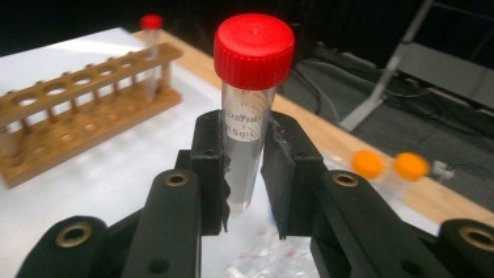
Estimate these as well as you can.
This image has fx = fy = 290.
Find the true width of the red screw cap at (253, 38). I need it in centimeters.
1.7 centimeters
